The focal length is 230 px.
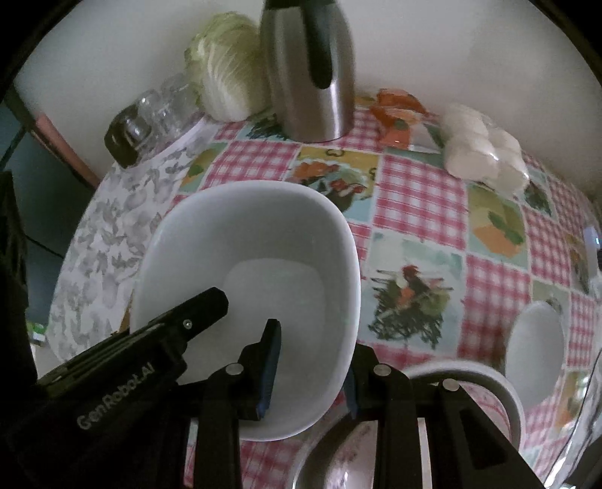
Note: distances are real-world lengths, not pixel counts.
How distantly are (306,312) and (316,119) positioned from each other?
27.1 centimetres

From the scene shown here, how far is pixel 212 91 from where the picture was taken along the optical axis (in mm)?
264

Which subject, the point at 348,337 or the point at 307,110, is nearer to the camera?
the point at 348,337

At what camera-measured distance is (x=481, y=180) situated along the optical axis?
0.812ft

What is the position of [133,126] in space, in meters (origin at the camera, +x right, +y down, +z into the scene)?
(-0.373, -0.302, 0.331)

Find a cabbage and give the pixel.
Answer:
(225, 63)

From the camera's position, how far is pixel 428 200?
258mm

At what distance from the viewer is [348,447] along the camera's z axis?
0.139 metres

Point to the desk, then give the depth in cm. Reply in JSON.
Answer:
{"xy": [418, 196], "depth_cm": 26.1}

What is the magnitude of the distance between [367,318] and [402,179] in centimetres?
18.5

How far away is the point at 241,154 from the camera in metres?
0.324

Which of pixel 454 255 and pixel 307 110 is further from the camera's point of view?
pixel 307 110

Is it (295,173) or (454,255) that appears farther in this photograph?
(295,173)

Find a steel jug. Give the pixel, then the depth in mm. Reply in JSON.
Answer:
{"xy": [312, 71], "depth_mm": 174}

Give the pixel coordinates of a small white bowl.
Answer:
(534,345)

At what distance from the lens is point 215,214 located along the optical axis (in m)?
0.119

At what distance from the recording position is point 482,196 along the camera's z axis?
25.0cm

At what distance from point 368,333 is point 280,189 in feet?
0.562

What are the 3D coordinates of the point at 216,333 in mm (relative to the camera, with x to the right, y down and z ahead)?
(-56, 44, 136)

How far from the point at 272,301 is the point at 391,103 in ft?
1.161

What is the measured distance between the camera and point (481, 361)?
18.5 cm
